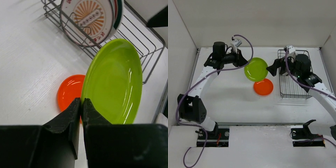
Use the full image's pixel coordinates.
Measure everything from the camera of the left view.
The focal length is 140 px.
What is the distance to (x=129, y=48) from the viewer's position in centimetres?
19.4

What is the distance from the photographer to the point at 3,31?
0.404m

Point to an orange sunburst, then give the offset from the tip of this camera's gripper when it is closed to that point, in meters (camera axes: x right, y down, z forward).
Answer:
[91, 18], offset (0.025, -0.219, 0.268)

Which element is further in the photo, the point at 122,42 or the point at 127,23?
the point at 127,23

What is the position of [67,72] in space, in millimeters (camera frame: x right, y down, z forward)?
(-53, -35, 438)

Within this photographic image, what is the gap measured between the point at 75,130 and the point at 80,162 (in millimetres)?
329

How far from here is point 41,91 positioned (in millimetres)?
388

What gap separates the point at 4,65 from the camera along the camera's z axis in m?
0.375

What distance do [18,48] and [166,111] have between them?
58.4 cm

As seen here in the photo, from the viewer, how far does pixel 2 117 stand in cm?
33.5

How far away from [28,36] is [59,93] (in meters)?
0.207

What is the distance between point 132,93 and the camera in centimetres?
23.0

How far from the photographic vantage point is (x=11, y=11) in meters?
0.433

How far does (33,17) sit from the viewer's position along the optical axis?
1.500 feet

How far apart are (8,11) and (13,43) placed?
0.374 ft

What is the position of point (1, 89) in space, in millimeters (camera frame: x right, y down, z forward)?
(-211, 14, 354)

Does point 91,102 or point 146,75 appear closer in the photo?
point 91,102

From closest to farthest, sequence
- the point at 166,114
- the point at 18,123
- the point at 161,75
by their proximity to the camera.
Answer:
the point at 18,123 < the point at 166,114 < the point at 161,75
